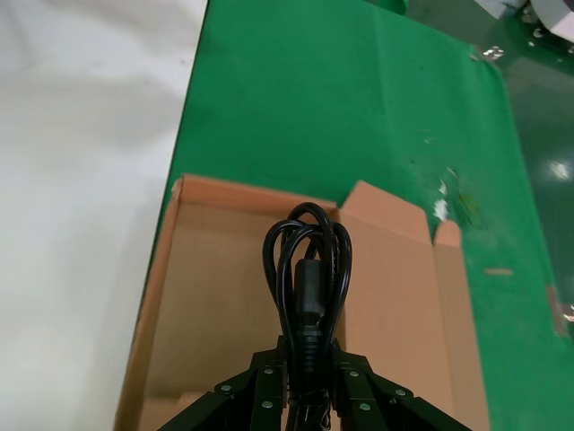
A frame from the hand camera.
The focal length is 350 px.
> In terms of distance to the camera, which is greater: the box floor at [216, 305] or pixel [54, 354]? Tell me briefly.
Probably the box floor at [216, 305].
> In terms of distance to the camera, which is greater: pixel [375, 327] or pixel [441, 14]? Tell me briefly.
Probably pixel [441, 14].
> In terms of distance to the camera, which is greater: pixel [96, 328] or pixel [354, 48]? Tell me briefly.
Probably pixel [354, 48].
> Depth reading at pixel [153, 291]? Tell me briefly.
Roughly 34.1 cm from the viewpoint.
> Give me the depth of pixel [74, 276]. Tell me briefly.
It's about 32.9 cm away.
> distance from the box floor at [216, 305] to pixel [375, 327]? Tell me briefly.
Approximately 17.0 cm.
